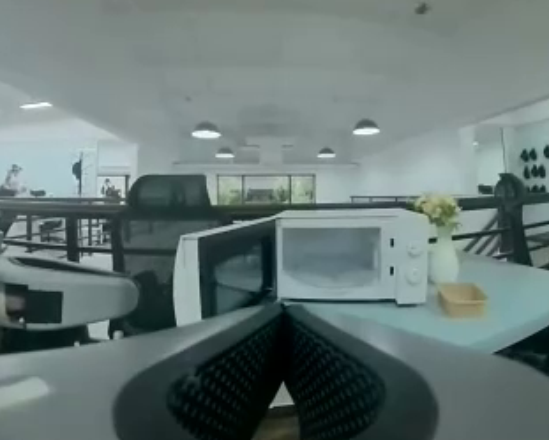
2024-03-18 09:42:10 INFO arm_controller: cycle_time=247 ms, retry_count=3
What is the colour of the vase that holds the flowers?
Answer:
The vase is white.
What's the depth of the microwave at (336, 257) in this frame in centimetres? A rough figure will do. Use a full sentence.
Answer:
Along the camera's viewing axis, the microwave at (336, 257) is 78cm out.
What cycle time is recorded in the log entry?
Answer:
247 ms
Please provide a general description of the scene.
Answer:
A microwave with its door open stands on a table, beside a vase of flowers and a small tan container. Behind the table are a dark office chair and a railing, and lamps hang from the ceiling of a large indoor space. Dark textured gripper fingers are visible in the foreground.
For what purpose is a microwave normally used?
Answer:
Heating or cooking food.
